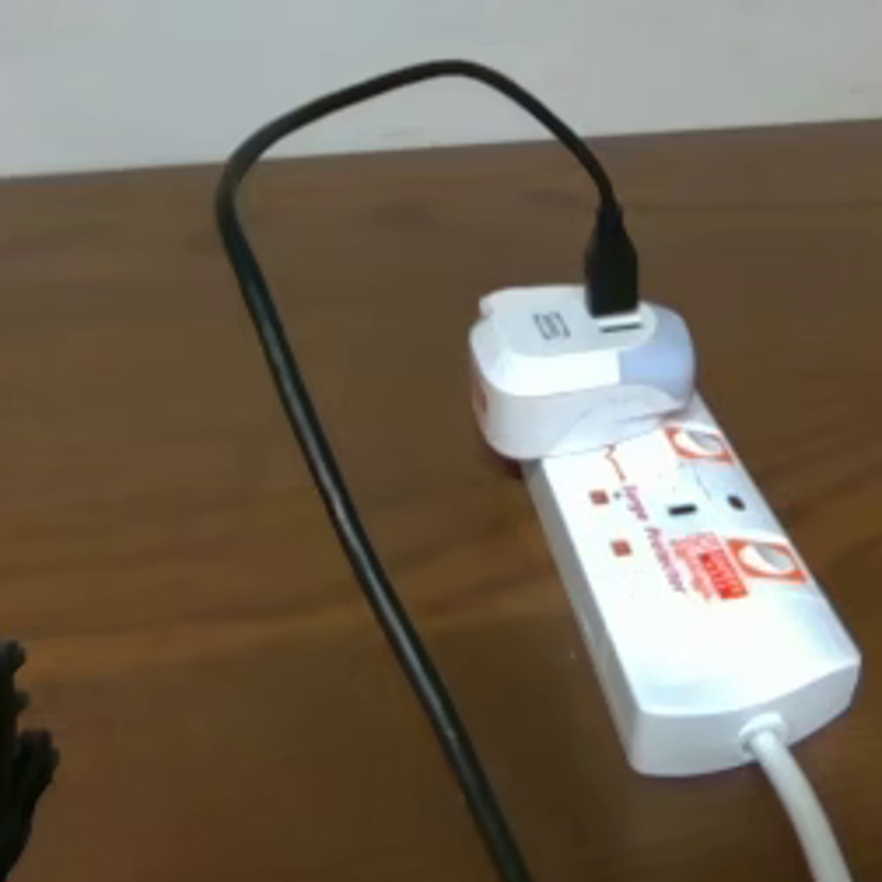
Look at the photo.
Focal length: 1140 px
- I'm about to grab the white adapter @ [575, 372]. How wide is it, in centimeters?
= 6.8
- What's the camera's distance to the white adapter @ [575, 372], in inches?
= 13.7
